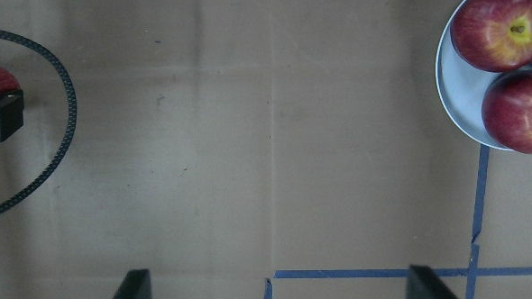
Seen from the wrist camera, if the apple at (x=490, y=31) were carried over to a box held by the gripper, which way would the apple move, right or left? left
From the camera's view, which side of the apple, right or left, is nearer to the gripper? left
